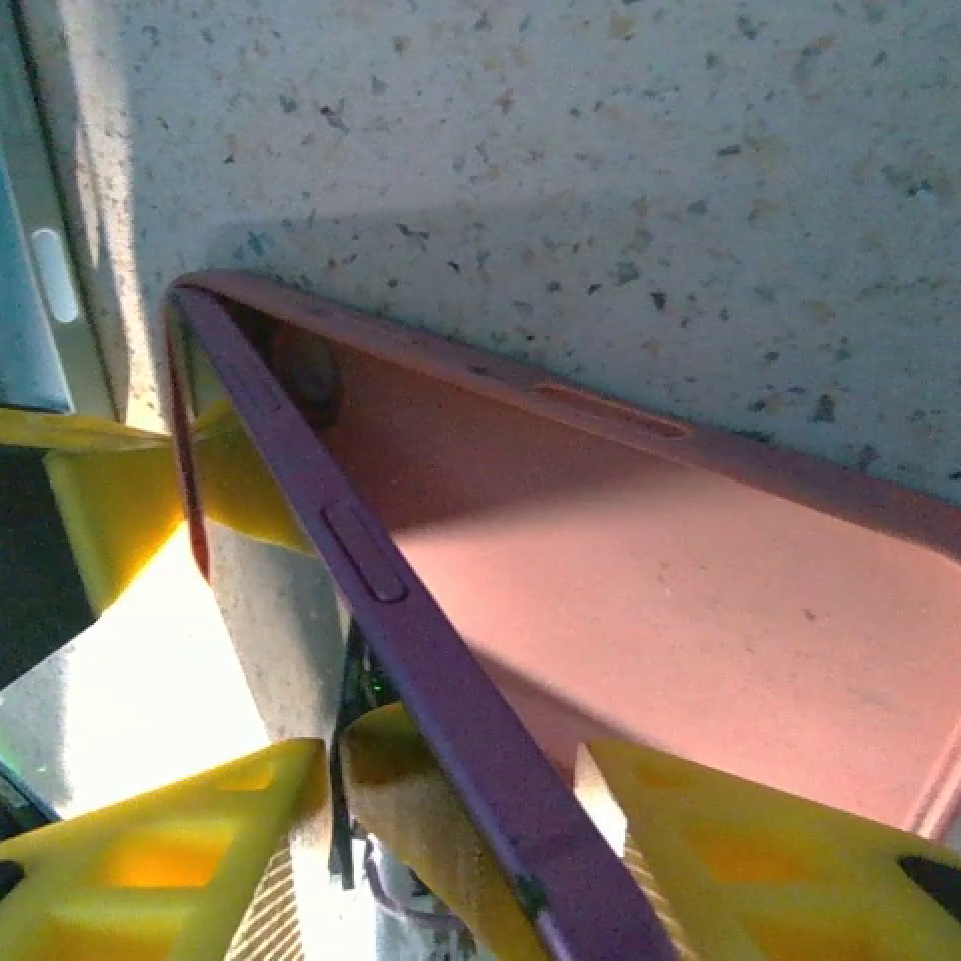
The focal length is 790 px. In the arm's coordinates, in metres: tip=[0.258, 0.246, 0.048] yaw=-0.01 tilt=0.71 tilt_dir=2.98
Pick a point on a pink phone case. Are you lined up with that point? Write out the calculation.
Pink phone case: at (739, 601)
Going straight down, the gripper lands at: (452, 779)
Gap right in the picture: about 0.018 m
Gap up in the picture: about 0.014 m
Picture right, in the arm's axes = (cos(yaw), sin(yaw)) = (cos(-0.01), sin(-0.01)) = (1.000, -0.010)
Picture up, in the arm's axes = (-sin(yaw), cos(yaw)) = (0.010, 1.000)
Move = gap right * picture right + gap up * picture up = 0.018 * (1.000, -0.010) + 0.014 * (0.010, 1.000) = (0.018, 0.014) m
New position = tip + move = (0.258, 0.246) + (0.018, 0.014) = (0.276, 0.260) m
Length of the move = sqrt(0.018^2 + 0.014^2) = 0.023 m
Lined up (within 0.02 m)? 0.023 >= 0.02, so no
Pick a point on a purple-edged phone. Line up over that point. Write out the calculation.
Purple-edged phone: at (399, 621)
Going straight down, the gripper lands at: (452, 779)
Gap right in the picture: about -0.003 m
Gap up in the picture: about 0.023 m
Picture right, in the arm's axes = (cos(yaw), sin(yaw)) = (cos(-0.01), sin(-0.01)) = (1.000, -0.010)
Picture up, in the arm's axes = (-sin(yaw), cos(yaw)) = (0.010, 1.000)
Move = gap right * picture right + gap up * picture up = -0.003 * (1.000, -0.010) + 0.023 * (0.010, 1.000) = (-0.003, 0.023) m
New position = tip + move = (0.258, 0.246) + (-0.003, 0.023) = (0.255, 0.269) m
Length of the move = sqrt((-0.003)^2 + 0.023^2) = 0.023 m
Lined up already (within 0.02 m)? 0.023 >= 0.02, so no
